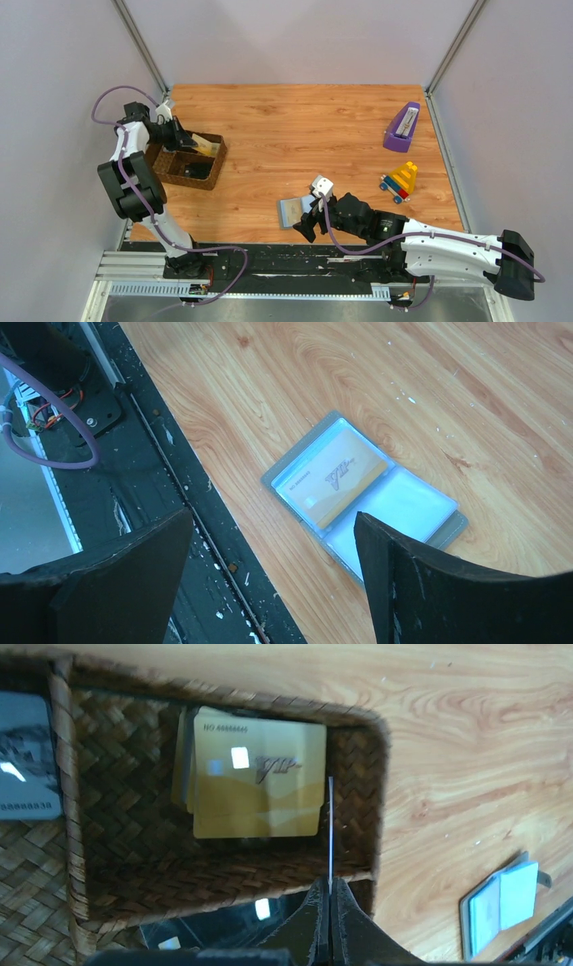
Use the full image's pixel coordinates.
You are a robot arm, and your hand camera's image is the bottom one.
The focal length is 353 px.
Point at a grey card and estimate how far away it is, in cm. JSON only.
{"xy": [16, 749], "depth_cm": 15.5}
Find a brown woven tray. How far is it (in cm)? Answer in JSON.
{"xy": [379, 798], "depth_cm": 21.0}
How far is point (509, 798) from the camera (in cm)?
46.2
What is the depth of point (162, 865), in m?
0.203
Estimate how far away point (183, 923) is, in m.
0.210
